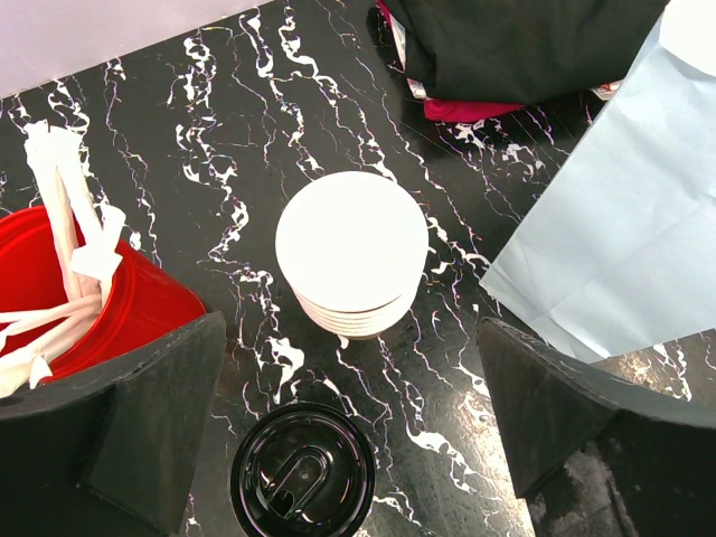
sideways offset the red cup seen at (x=148, y=304) vs gripper
I need it in centimeters.
left by 13.9
Align with the round black plastic lid: left or right?
left
Along the approach axis only, how far from the fingertips to the red cup seen at (x=148, y=304)? I need it in centimeters.
8.7
If I wanted my jaws lined up with the paper bag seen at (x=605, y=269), how far would I slide sideways? I need it in centimeters.
right by 15.1
